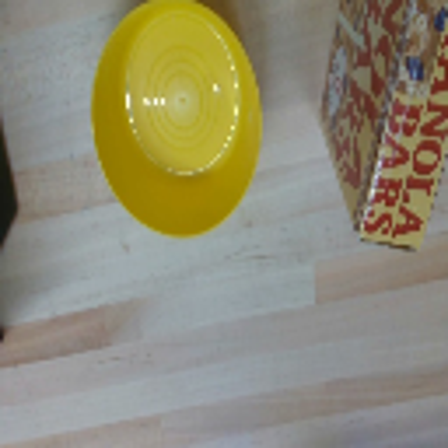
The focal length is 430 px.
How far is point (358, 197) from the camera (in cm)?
24.5
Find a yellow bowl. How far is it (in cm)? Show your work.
Position in the image: (176, 106)
Opposite edges: (92, 119), (260, 119)
Apparent size = 260 − 92 = 168 px
Real size ≈ 12.7 cm
Distance from the camera = focal length × real size / apparent size = 430 × 12.7 / 168 = 32.5 cm
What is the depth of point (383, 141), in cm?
22.4
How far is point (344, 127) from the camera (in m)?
0.287
